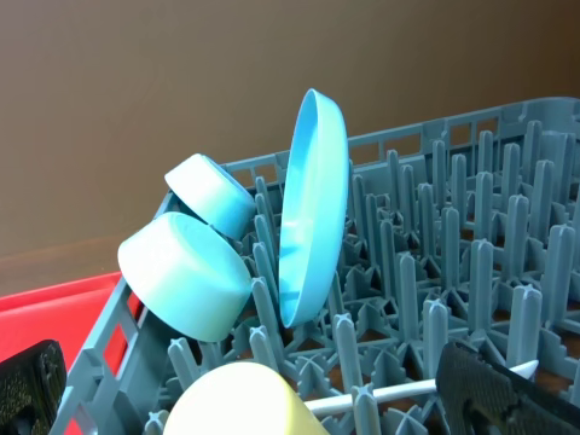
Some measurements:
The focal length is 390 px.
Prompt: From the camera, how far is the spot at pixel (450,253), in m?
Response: Around 0.345 metres

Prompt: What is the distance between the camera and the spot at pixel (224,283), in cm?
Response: Around 29.1 centimetres

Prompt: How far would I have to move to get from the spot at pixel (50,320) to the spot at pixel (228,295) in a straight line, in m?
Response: Around 0.284 metres

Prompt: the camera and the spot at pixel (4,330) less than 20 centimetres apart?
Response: No

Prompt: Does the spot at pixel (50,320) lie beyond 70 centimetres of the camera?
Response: No

